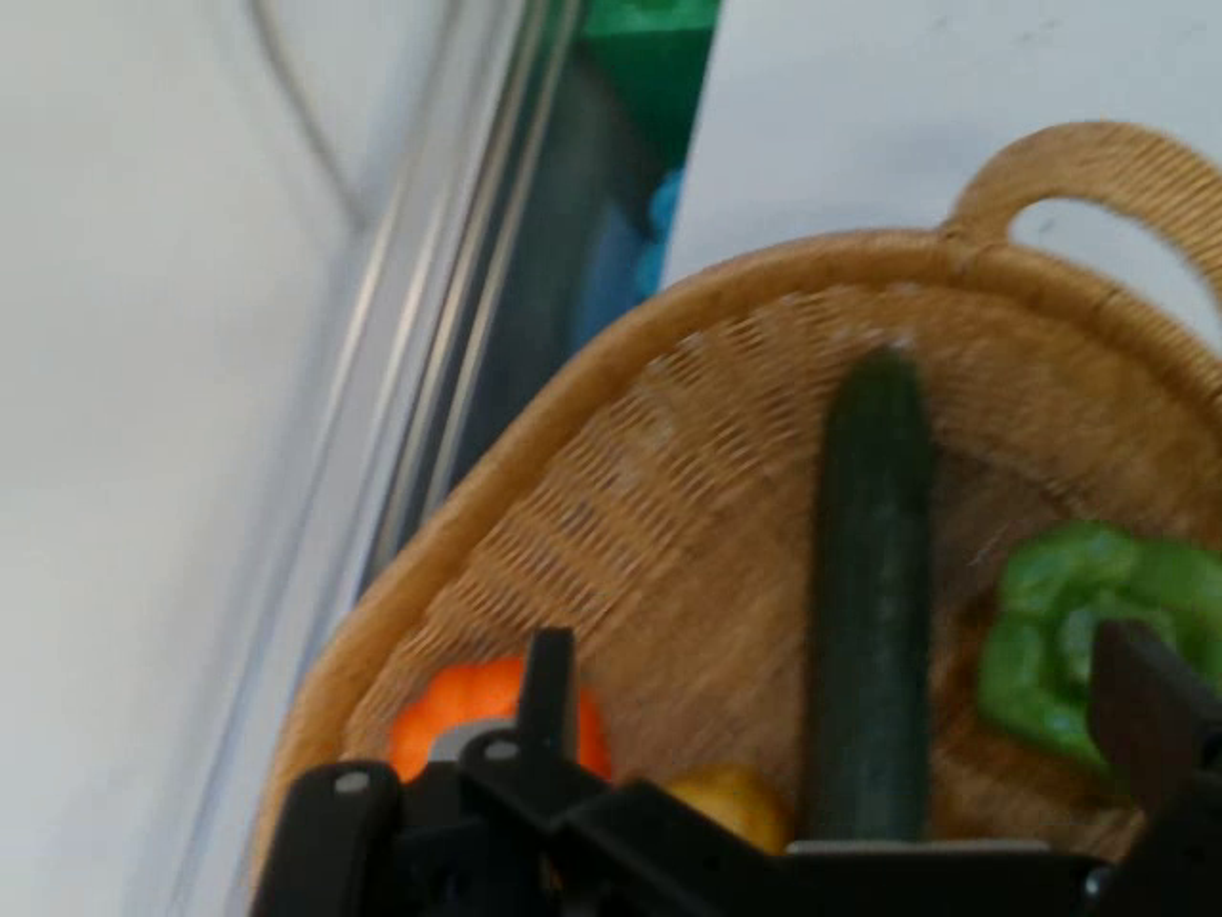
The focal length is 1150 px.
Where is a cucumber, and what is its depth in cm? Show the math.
Pixel: (867, 702)
Opposite edges: (814, 593), (928, 597)
Apparent size = sqrt((928 - 814)^2 + (597 - 593)^2) = 114 px
Physical size: about 3.5 cm
Depth = focal length * physical size / apparent size = 1150 * 3.5 / 114 = 35.3 cm
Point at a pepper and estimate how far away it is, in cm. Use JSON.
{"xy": [1083, 574], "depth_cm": 31.5}
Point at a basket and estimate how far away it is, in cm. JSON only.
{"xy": [634, 514], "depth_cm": 44.1}
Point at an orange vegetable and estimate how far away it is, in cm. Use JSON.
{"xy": [468, 692], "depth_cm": 39.6}
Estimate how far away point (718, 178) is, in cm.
50.0
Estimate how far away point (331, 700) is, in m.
0.405
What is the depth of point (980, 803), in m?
0.365
